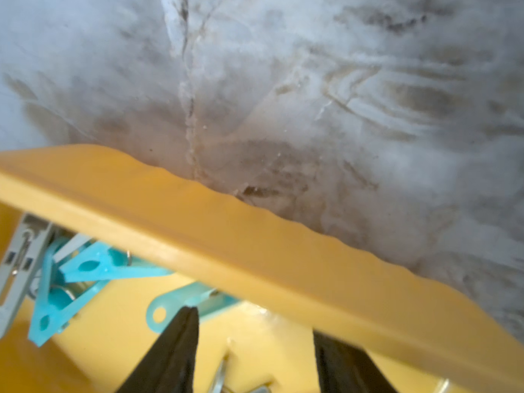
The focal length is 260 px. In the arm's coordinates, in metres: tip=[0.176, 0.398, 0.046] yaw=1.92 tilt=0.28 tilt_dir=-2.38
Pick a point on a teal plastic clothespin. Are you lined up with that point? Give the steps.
Teal plastic clothespin: pixel (99, 262)
Going straight down, the gripper lands at: (265, 273)
Offset right in the image ≈ -0.075 m
Offset up in the image ≈ 0.007 m
Image right, in the arm's axes = (cos(yaw), sin(yaw)) = (cos(1.92), sin(1.92)) = (-0.342, 0.940)
Image up, in the arm's axes = (-sin(yaw), cos(yaw)) = (-0.940, -0.342)
Move = offset right * image right + offset up * image up = -0.075 * (-0.342, 0.940) + 0.007 * (-0.940, -0.342) = (0.019, -0.073) m
Goal = tip + move = (0.176, 0.398) + (0.019, -0.073) = (0.195, 0.325) m
Distance to move = sqrt(0.019^2 + (-0.073)^2) = 0.075 m
Lined up (within 0.02 m)? 0.075 >= 0.02, so no
